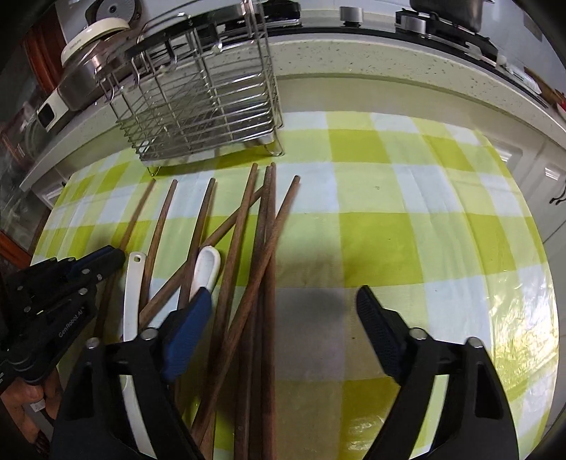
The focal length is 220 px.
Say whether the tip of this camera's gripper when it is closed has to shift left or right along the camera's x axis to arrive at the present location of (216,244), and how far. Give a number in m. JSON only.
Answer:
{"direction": "left", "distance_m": 0.052}

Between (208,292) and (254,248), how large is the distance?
0.052 metres

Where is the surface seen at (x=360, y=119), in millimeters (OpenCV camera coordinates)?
(90, -136, 223)

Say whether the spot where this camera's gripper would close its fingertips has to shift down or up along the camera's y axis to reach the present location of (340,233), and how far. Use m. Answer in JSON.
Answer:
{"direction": "up", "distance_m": 0.037}

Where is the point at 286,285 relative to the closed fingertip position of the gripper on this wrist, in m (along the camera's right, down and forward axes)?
(0.000, -0.004, 0.007)

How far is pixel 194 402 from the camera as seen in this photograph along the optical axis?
0.327 feet

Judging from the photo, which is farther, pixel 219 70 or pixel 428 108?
pixel 428 108

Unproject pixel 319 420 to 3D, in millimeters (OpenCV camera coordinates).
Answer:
(20, 106, 89)

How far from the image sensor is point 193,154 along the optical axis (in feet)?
0.585

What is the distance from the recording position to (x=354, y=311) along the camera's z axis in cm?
12.2

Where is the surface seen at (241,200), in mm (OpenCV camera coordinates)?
(-35, -28, 179)

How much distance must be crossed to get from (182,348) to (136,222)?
0.555 ft

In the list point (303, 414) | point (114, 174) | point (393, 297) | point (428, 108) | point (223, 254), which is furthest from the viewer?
point (114, 174)

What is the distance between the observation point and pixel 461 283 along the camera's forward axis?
0.115 metres

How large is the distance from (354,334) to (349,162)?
145 millimetres

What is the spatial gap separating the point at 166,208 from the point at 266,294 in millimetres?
130

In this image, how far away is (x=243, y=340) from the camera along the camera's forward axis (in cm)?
11.8

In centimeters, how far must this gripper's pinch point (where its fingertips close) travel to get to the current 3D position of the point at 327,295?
2.6

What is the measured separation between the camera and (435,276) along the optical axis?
12.2 centimetres

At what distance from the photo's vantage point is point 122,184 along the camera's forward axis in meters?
0.231

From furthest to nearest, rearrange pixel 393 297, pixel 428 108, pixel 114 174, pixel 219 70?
pixel 114 174 > pixel 428 108 > pixel 219 70 > pixel 393 297

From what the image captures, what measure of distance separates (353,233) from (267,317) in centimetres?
8.2

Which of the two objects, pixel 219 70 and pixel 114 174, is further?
pixel 114 174

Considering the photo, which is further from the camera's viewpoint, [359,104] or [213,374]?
[359,104]

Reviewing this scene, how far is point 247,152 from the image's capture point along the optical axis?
8.38 inches

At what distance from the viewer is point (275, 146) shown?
0.194 meters

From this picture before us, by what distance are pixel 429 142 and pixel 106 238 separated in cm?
38.1
